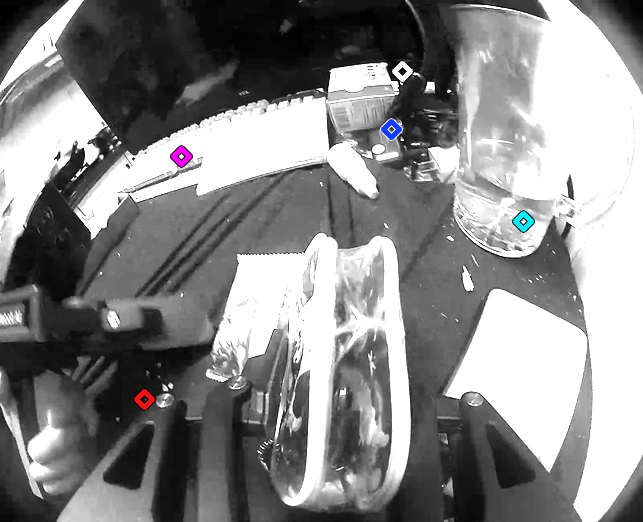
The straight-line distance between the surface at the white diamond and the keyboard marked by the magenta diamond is 0.334 m.
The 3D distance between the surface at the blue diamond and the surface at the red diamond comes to 0.305 m.
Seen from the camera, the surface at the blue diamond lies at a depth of 0.200 m.
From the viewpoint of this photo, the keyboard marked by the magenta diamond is 0.302 m away.
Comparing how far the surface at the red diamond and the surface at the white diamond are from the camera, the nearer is the surface at the red diamond.
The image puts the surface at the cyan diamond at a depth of 0.107 m.
